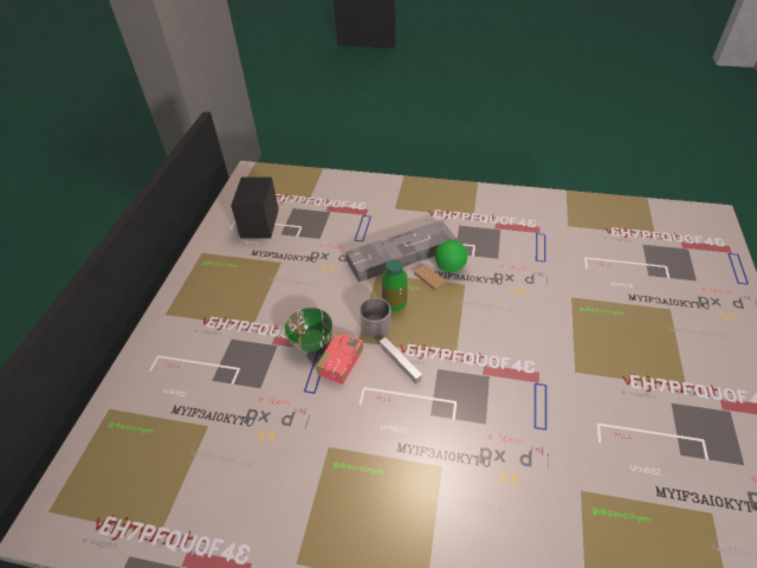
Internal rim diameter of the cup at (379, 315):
5 centimeters
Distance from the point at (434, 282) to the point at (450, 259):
6 centimeters
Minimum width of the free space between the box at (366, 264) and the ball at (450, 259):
1 centimeter
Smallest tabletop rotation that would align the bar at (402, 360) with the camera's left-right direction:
53°
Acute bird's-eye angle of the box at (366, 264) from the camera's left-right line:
24°
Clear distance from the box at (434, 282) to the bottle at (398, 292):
5 centimeters
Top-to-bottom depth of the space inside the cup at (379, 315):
4 centimeters
